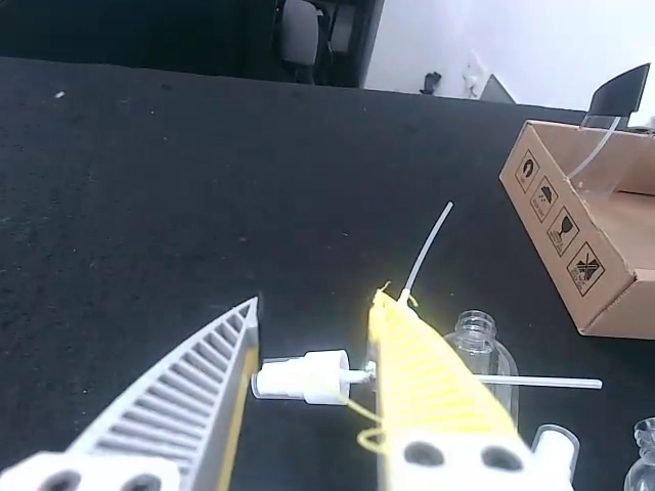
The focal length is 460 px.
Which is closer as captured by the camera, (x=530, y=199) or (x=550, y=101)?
(x=530, y=199)

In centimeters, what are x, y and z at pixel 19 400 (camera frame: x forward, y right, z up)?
(21.7, -13.6, -7.5)

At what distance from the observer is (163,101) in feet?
1.439

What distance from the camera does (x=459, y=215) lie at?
0.366 m

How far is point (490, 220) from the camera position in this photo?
0.367 meters

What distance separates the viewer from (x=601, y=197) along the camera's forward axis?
0.396m

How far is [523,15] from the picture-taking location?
1423 mm

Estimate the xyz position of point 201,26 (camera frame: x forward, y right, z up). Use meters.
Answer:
(0.598, -0.143, 0.272)

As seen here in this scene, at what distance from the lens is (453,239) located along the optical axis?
343mm

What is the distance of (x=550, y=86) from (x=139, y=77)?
3.925ft

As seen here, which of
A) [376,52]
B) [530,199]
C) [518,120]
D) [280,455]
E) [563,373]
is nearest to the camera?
[280,455]

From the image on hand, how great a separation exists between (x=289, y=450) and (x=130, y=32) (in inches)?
22.37

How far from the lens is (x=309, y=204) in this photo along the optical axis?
0.354 metres

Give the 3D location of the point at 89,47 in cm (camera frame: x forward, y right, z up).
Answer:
(60.0, -28.6, 24.5)

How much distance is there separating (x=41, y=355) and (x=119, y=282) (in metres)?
0.056

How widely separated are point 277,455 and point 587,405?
16.8cm

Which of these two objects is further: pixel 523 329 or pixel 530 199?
pixel 530 199

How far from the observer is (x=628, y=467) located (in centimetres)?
22.5

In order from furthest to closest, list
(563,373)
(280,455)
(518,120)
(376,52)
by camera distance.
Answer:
(376,52) → (518,120) → (563,373) → (280,455)

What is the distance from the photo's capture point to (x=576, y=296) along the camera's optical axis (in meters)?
0.300

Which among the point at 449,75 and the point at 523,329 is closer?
the point at 523,329

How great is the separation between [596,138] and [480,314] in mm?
188

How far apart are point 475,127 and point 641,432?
32.2 centimetres
